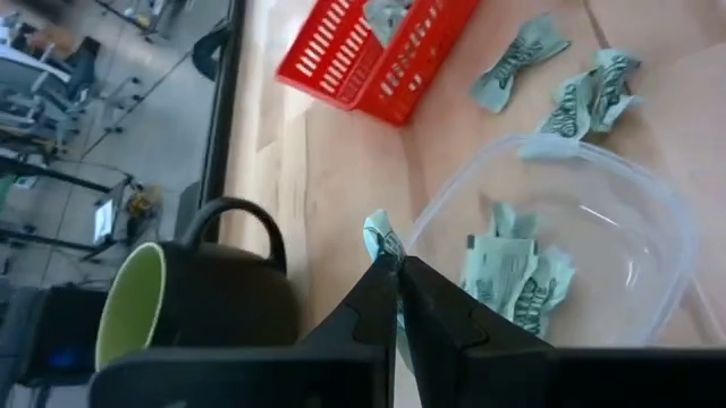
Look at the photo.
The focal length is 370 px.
Say the depth of the spot at column 361, row 239. Answer in a sentence.
=> The depth is 261 mm.
Depth of the spot at column 472, row 172 from the viewer? Tell me briefly.
=> Approximately 223 mm.
How far is the spot at column 678, row 211 located from the spot at column 14, row 117? Tell me briefly.
=> Looks like 4661 mm.
If I'm looking through this camera, how far away is the spot at column 183, row 121? Tell me briefly.
=> 2712 mm from the camera.
What's the depth of the spot at column 22, row 228 in this frame? Tell me briefly.
=> 3239 mm, roughly.
Taking the spot at column 293, row 35 as the reference, how far behind it is the spot at column 14, row 117 in depth? Tell me briefly.
=> 2896 mm.
